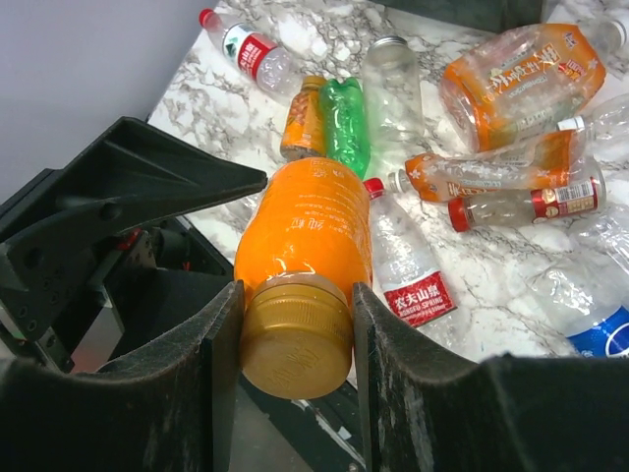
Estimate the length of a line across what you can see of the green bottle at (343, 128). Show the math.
Real size ≈ 5.4 cm
Opposite edges: (324, 131), (365, 126)
Apparent size = √((365 - 324)² + (131 - 126)²) = 41 px
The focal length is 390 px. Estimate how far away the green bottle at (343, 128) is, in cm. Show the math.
Depth = focal length · real size / apparent size = 390 · 5.4 / 41 = 51.4 cm
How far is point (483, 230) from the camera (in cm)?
45.9
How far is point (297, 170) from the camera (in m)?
0.188
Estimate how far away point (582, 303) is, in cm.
39.7
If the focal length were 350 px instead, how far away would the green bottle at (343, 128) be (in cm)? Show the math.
Depth = focal length · real size / apparent size = 350 · 5.4 / 41 = 46.1 cm
